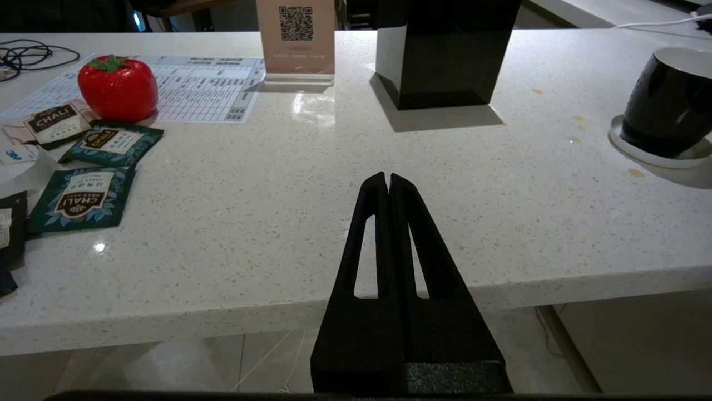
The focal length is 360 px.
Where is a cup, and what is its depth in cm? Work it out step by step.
Position in the image: (667, 106)
Opposite edges: (660, 156), (682, 48)
Size in the image = √((682 − 660)² + (156 − 48)²) = 110 px
Actual size ≈ 12.1 cm
Depth = focal length × actual size ÷ size in the image = 360 × 12.1 ÷ 110 = 39.6 cm
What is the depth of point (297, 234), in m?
0.319
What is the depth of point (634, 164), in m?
0.410
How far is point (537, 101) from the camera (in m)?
0.519
